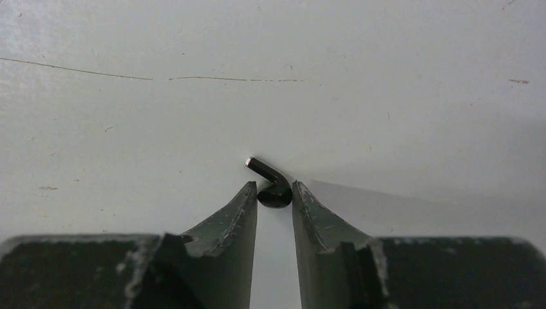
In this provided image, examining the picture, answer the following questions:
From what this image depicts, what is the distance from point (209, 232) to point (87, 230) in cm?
12.4

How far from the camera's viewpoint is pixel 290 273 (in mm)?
170

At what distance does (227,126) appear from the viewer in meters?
0.144

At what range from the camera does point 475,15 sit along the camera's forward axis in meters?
0.130

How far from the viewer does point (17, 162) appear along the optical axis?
0.489ft

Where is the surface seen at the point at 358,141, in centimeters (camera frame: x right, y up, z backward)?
(4.4, 0.8, -14.7)

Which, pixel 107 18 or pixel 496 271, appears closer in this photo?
pixel 496 271

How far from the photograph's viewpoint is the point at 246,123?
144 mm

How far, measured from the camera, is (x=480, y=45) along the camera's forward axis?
13.4 cm

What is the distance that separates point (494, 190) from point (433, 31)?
96mm

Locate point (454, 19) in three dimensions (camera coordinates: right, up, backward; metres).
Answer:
(0.085, 0.065, -0.130)

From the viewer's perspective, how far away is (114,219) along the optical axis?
15.9 centimetres

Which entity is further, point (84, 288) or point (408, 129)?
point (408, 129)

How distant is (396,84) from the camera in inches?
5.46

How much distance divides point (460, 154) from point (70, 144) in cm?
21.0

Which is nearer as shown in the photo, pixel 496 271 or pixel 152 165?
pixel 496 271

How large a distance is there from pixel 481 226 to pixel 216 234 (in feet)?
0.534
